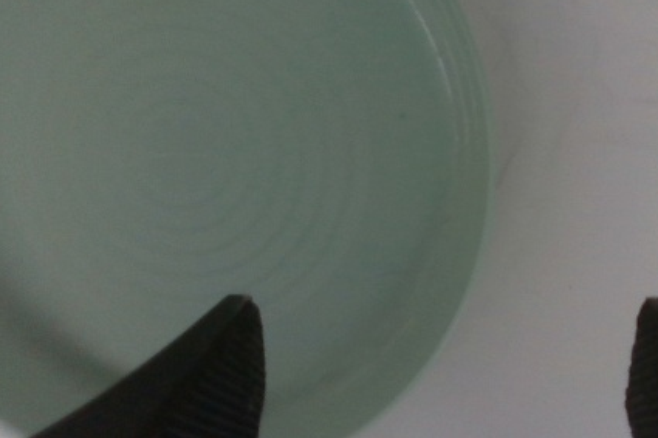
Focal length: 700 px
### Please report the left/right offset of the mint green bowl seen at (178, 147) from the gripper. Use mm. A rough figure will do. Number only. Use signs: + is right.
-73

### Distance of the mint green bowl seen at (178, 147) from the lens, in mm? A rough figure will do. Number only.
200

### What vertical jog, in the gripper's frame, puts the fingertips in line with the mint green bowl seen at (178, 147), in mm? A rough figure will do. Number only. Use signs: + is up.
+5

